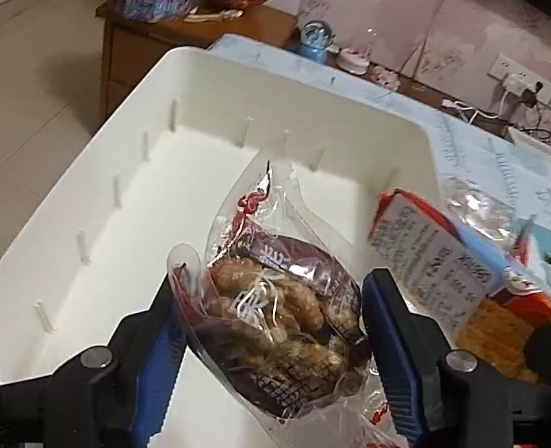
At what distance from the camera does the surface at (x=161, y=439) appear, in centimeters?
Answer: approximately 21.6 centimeters
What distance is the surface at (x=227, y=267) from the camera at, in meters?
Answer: approximately 0.092 meters
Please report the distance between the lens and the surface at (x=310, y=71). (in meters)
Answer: approximately 0.571 meters
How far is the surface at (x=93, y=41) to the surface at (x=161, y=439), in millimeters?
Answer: approximately 1925 millimeters
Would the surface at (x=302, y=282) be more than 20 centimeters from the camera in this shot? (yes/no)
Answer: no
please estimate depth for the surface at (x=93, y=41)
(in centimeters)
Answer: approximately 169.2 centimeters
